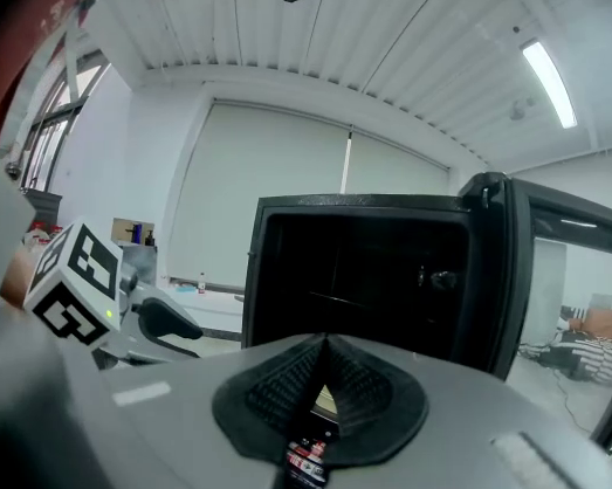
- How far is the spot at <398, 94> from where the picture was taken?
- Around 1.5 m.
- How far is the spot at <467, 178> from where the picture was taken?
- Around 1.9 m.
- How far is the spot at <387, 178> from where the picture was taken?
- Around 2.0 m.
- How far is the spot at <383, 167> from where the picture was taken?
- Around 1.9 m.
- How far is the spot at <342, 163> from where the picture was taken?
- Around 1.9 m.
- How far is the spot at <341, 116> from where the picture was taken?
- Around 1.8 m.
